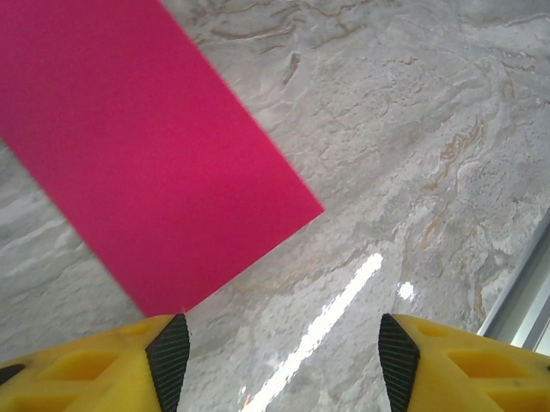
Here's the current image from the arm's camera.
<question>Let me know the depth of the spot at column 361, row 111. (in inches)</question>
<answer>roughly 8.3 in</answer>
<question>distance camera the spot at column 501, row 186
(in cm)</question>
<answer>roughly 23.5 cm</answer>
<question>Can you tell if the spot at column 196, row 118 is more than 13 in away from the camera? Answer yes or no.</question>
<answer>no</answer>
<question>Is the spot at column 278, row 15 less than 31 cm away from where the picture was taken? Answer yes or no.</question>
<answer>yes</answer>
